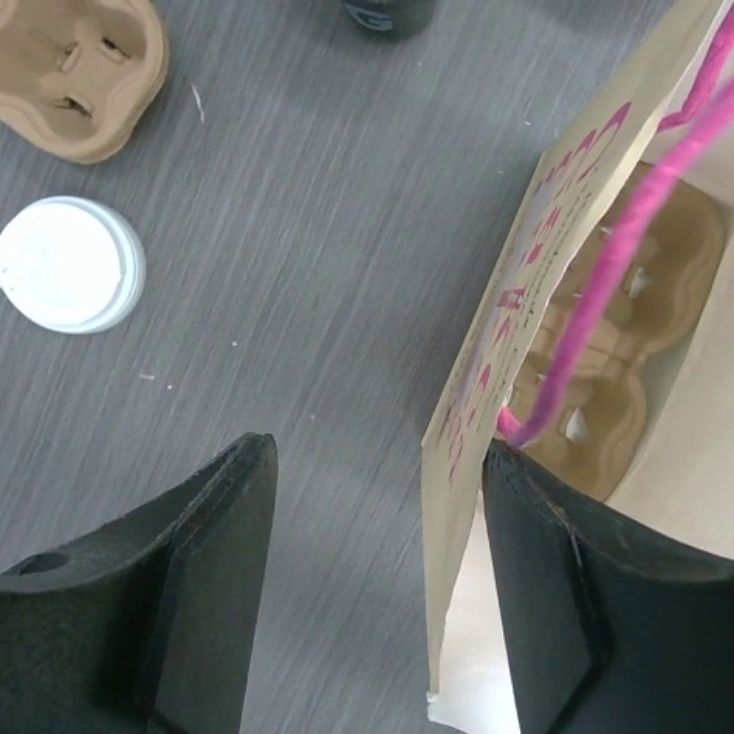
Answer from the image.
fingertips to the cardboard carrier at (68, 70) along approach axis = 31 centimetres
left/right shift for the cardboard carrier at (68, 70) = Left 20 centimetres
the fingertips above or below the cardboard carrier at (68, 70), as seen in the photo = Below
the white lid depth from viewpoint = 38 centimetres
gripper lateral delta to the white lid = Left 20 centimetres
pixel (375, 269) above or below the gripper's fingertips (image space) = Above
